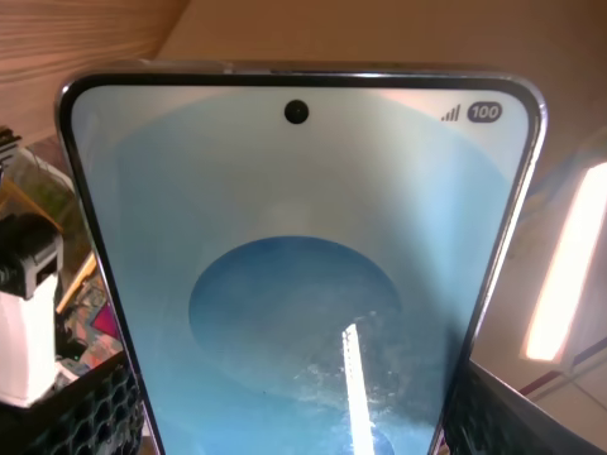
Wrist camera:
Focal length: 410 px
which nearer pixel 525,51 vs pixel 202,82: Pixel 202,82.
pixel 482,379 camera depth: 0.079 m.
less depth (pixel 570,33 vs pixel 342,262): Pixel 342,262.
